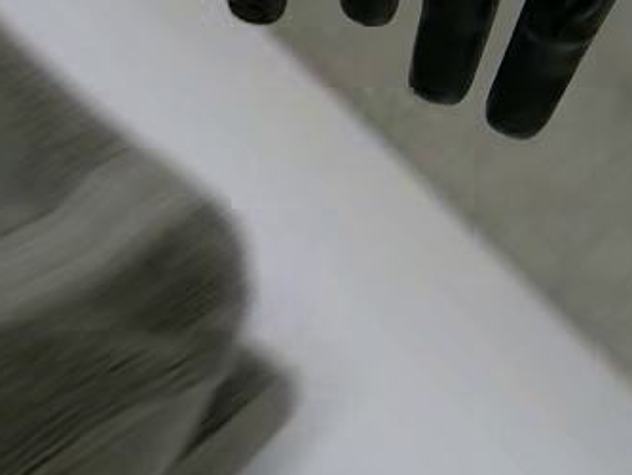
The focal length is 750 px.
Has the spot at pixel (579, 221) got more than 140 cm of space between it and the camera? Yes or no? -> No.
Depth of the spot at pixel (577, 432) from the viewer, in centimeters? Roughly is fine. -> Roughly 55 cm.
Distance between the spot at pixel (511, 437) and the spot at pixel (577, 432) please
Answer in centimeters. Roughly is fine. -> Roughly 7 cm.
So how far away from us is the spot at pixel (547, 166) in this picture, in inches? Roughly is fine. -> Roughly 25 in.
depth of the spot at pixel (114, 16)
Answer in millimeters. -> Roughly 554 mm.
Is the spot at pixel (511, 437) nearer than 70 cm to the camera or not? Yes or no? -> Yes.
